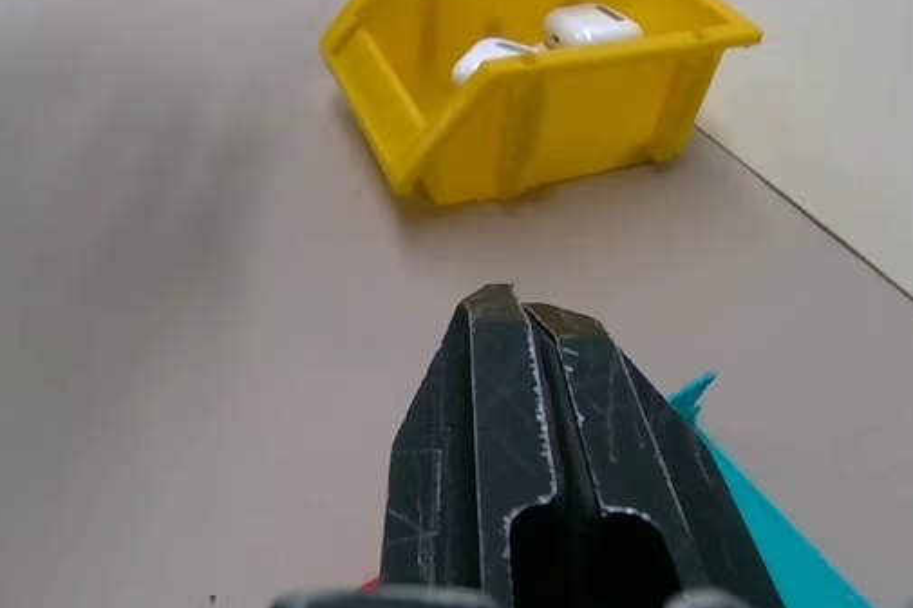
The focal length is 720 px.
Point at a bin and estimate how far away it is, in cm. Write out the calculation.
Position in the image: (555, 114)
Edge pixels: (341, 85), (759, 33)
Size in the image = sqrt((759 - 341)^2 + (85 - 33)^2) = 421 px
True size ≈ 19.1 cm
Distance = focal length * true size / size in the image = 720 * 19.1 / 421 = 32.7 cm
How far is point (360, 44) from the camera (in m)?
0.330
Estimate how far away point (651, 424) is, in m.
0.066
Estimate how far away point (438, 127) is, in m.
0.274
